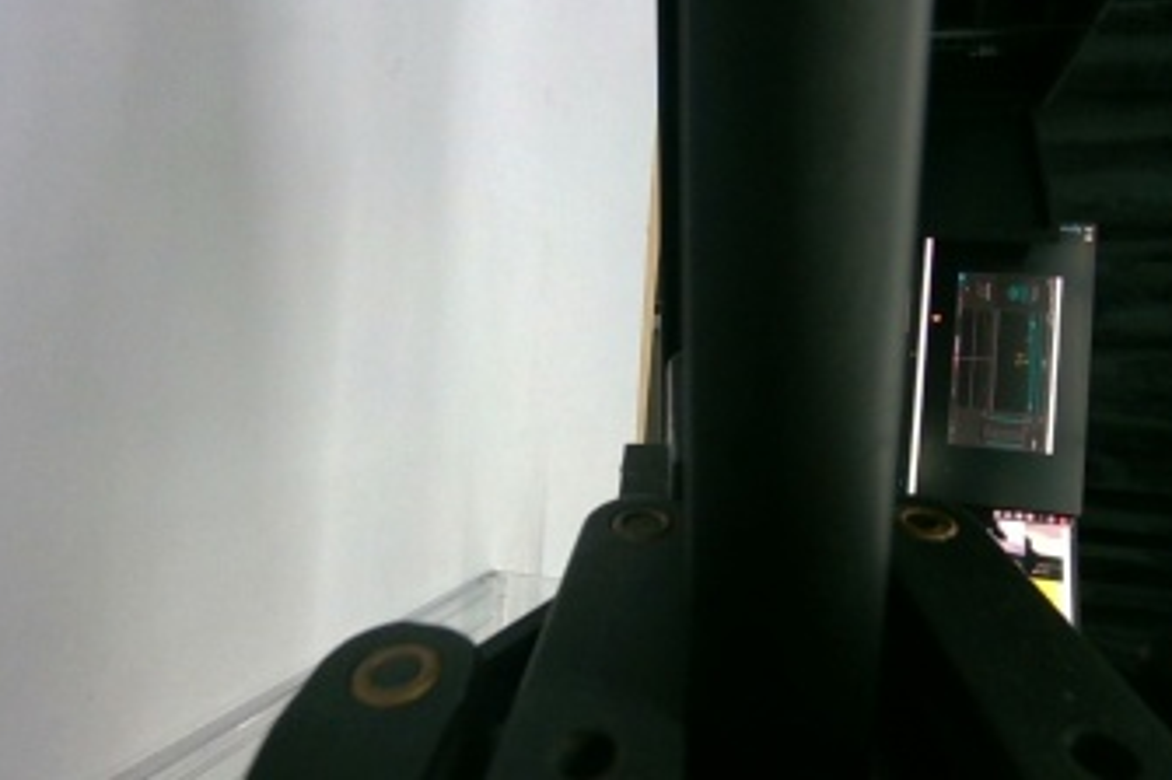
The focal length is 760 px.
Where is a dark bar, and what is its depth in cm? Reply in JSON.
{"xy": [806, 15], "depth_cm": 4.1}
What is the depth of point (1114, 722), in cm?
5.1
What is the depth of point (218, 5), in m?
0.147
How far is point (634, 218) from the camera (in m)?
0.404
